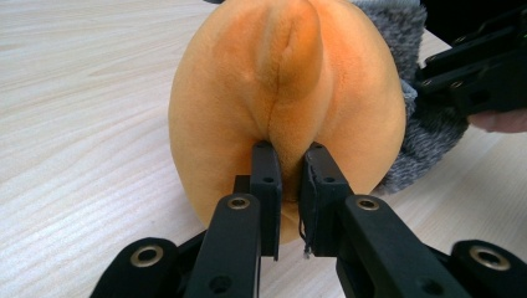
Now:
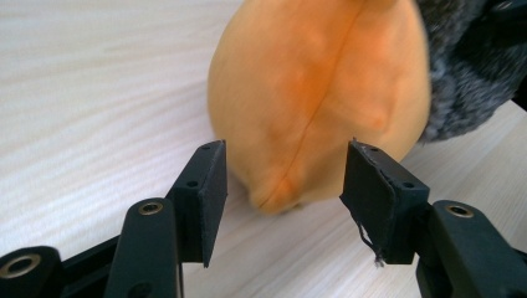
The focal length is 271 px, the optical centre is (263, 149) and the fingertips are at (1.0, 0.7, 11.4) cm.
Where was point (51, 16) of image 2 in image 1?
[38, 44]
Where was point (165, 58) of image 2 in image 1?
[149, 78]
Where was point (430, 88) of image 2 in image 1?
[403, 104]
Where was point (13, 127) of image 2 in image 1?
[1, 160]
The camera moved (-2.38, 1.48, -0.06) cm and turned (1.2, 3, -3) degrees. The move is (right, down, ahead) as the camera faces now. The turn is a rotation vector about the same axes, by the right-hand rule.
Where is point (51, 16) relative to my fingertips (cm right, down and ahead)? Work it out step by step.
In image 1: (38, 44)
Lens distortion: small
Corrected for the turn = (38, 44) rotated by (-1.2, -3, 3) degrees = (21, 33)
Parallax in x = 21 - 51 = -30 px
Pixels from centre = 21 - 263 = -242 px
Depth = (focal length · move right - pixels from centre · move ahead) / parallax = (271 · (-2.38) - (-242) · (-0.06)) / (-30) = (-644.98 - 14.52) / (-30) = -659.5 / (-30) = 22.0 cm
Right of the camera ≈ -17.4 cm
Down from the camera ≈ -10.9 cm
From the fingertips = (right, down, depth) - fingertips = (-17.4, -10.9, 22.0) - (1.0, 0.7, 11.4) = (-18.4, -11.6, 10.6) cm
Between the fingers? no
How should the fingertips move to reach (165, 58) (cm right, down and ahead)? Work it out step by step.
In image 1: (149, 78)
Lens distortion: small
Corrected for the turn = (149, 78) rotated by (-1.2, -3, 3) degrees = (136, 76)
Parallax in x = 136 - 165 = -29 px
Pixels from centre = 136 - 263 = -127 px
Depth = (focal length · move right - pixels from centre · move ahead) / parallax = (271 · (-2.38) - (-127) · (-0.06)) / (-29) = (-644.98 - 7.62) / (-29) = -652.6 / (-29) = 22.5 cm
Right of the camera = (x - centre x) · depth / focal length = (165 - 263) · 22.5 / 271 = -8.1 cm
Down from the camera = (y - centre y) · depth / focal length = (58 - 149) · 22.5 / 271 = -7.6 cm
From the fingertips = (right, down, depth) - fingertips = (-8.1, -7.6, 22.5) - (1.0, 0.7, 11.4) = (-9.1, -8.3, 11.1) cm
Between the fingers? no
